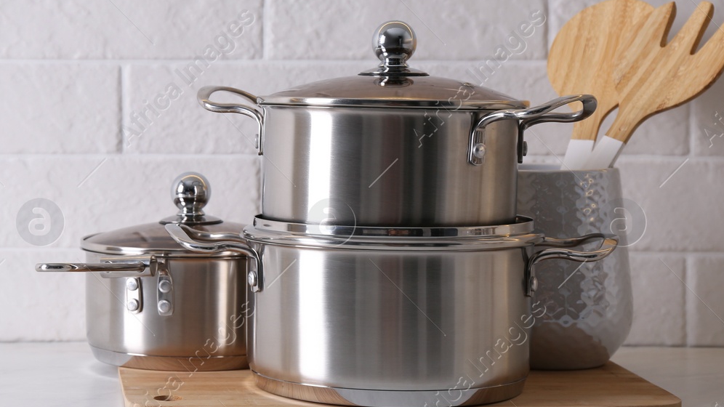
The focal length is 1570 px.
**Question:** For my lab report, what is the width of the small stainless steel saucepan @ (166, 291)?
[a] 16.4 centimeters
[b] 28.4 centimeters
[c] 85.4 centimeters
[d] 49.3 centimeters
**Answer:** [a]

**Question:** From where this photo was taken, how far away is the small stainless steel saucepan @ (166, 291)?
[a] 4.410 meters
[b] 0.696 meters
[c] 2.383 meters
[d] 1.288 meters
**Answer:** [d]

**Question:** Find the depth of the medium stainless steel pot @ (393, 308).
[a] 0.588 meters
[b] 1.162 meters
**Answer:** [b]

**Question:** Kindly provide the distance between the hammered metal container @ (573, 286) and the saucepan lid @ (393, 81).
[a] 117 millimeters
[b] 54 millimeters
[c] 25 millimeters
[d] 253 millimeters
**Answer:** [d]

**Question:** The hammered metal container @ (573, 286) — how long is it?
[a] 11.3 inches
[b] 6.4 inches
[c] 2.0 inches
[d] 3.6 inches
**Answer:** [b]

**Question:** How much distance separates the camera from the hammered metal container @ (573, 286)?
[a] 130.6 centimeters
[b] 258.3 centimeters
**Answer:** [a]

